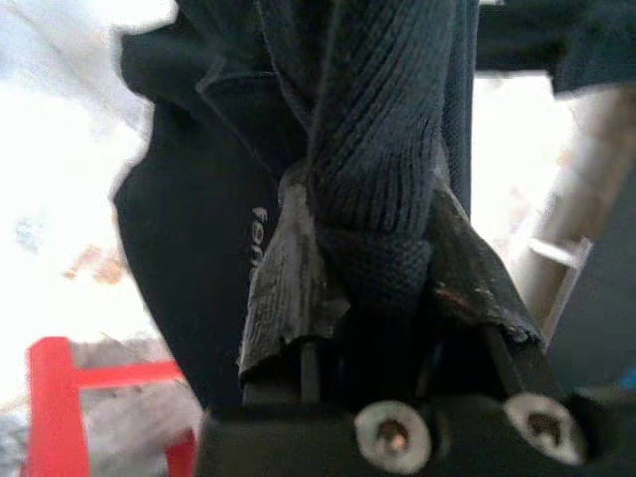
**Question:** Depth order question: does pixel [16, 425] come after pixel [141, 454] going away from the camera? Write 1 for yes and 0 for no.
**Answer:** 0

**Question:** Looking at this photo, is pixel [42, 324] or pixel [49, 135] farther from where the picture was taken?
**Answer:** pixel [42, 324]

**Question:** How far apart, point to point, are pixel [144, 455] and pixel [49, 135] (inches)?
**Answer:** 31.3

